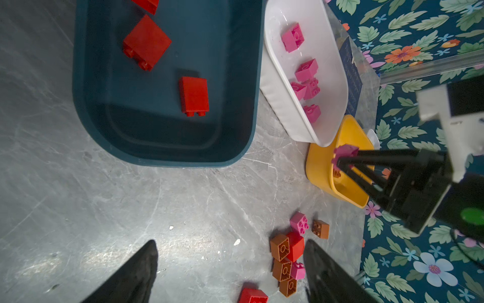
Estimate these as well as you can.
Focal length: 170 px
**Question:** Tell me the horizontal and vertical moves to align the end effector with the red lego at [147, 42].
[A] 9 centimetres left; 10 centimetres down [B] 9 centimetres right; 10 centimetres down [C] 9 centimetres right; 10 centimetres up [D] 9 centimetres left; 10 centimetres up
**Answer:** D

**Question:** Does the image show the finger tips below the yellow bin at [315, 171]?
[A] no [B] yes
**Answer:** B

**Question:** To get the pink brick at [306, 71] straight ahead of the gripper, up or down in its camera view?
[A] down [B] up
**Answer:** B

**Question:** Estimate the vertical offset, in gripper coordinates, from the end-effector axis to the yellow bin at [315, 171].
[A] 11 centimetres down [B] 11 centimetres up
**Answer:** A

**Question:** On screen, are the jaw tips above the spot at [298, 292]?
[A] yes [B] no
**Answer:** A

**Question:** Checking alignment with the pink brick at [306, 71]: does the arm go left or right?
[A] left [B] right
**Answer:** B

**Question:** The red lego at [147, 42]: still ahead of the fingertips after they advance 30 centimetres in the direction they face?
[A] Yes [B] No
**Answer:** B

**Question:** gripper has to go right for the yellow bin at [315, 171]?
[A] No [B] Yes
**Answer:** B

